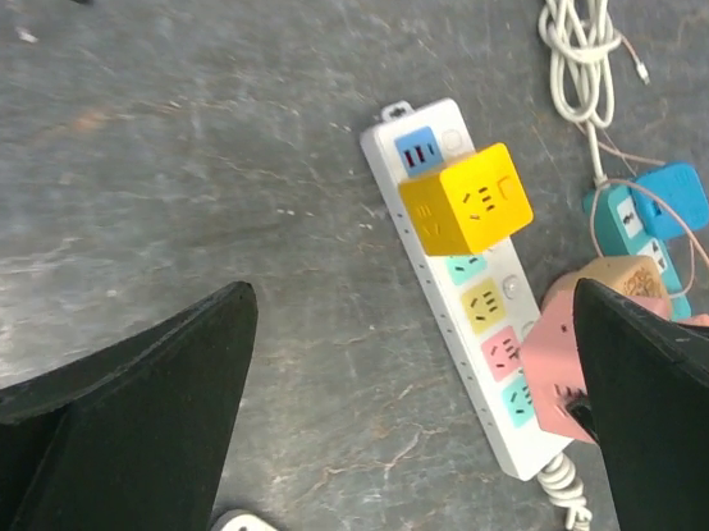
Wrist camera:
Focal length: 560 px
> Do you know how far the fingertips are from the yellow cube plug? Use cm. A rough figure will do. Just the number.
21
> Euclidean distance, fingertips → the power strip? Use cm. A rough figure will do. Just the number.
28
